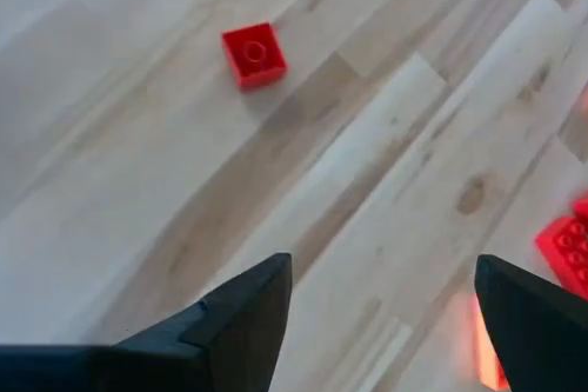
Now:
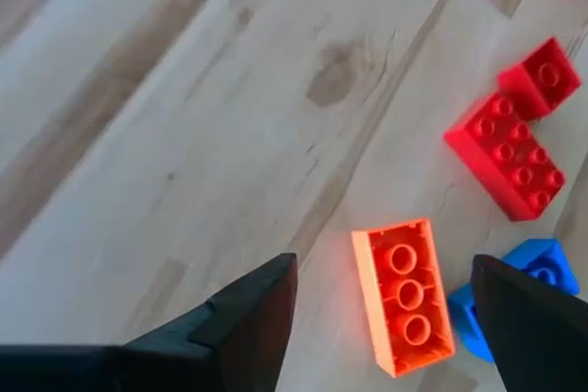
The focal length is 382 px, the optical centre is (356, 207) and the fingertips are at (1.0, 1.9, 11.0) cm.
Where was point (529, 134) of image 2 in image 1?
out of view
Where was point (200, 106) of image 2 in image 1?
[398, 209]
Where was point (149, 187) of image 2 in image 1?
[367, 255]
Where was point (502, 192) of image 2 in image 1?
[570, 283]
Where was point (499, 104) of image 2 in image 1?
[575, 226]
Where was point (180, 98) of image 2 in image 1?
[389, 202]
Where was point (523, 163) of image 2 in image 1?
[587, 266]
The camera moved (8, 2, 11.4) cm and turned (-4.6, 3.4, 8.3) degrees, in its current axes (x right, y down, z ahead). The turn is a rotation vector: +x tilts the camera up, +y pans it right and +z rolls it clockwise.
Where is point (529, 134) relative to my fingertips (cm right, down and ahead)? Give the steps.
In image 1: out of view, so can't triangulate
Depth by eye ~ 19.2 cm
Right of the camera = (x - centre x) * depth / focal length = (529 - 356) * 19.2 / 382 = 8.7 cm
Down from the camera = (y - centre y) * depth / focal length = (134 - 207) * 19.2 / 382 = -3.7 cm
Offset = (right, down, depth) - fingertips = (8.7, -3.7, 19.2) - (1.0, 1.9, 11.0) = (7.7, -5.6, 8.2) cm
Is that point where the fingertips would close? no
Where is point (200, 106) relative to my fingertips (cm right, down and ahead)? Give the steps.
In image 1: (398, 209)
Lens distortion: small
Without the rotation = (398, 209) rotated by (4.6, -3.4, -8.3) degrees = (373, 174)
Parallax in x = 373 - 200 = 173 px
Pixels from centre = 373 - 356 = 17 px
Depth = (focal length * move right - pixels from centre * move ahead) / parallax = (382 * 8 - 17 * 11.4) / 173 = (3056 - 193.8) / 173 = 2862.2 / 173 = 16.5 cm
Right of the camera = (x - centre x) * depth / focal length = (200 - 356) * 16.5 / 382 = -6.7 cm
Down from the camera = (y - centre y) * depth / focal length = (106 - 207) * 16.5 / 382 = -4.4 cm
Offset = (right, down, depth) - fingertips = (-6.7, -4.4, 16.5) - (1.0, 1.9, 11.0) = (-7.7, -6.3, 5.5) cm
Is that point where the fingertips would close? no
